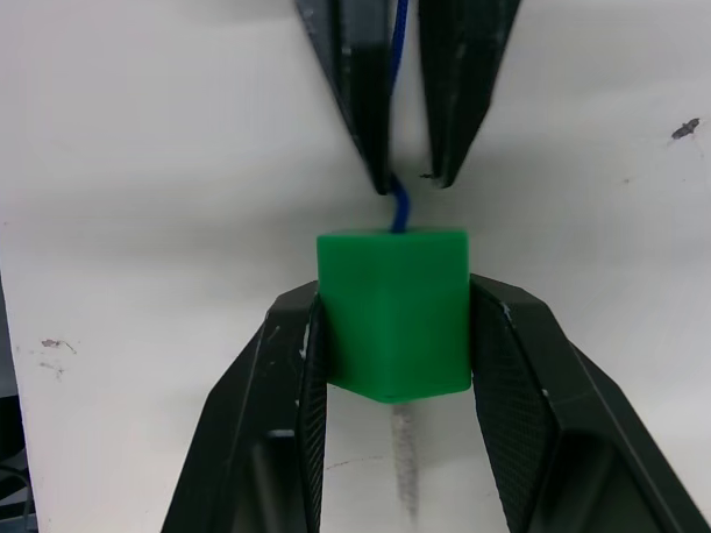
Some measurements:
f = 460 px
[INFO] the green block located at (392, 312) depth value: 3.1 inches
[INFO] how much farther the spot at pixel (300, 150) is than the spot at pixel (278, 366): 1.5 inches
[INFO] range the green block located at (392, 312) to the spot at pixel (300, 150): 1.9 inches
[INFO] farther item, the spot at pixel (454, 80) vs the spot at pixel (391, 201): the spot at pixel (391, 201)
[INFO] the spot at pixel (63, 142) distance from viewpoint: 4.1 inches
